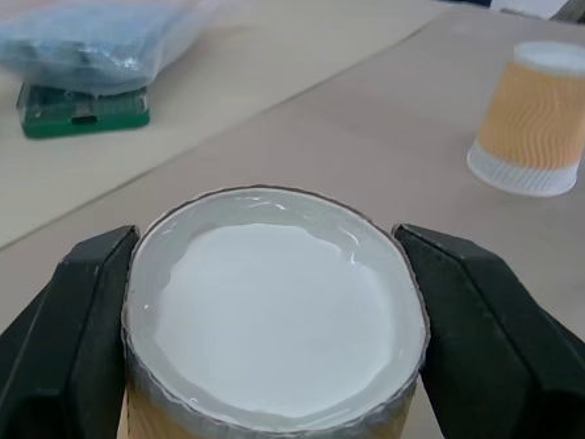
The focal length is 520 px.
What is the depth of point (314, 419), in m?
0.071
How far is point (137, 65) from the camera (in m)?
0.399
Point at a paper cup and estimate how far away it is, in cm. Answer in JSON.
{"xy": [276, 334], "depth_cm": 8.3}
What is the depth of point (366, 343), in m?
0.081
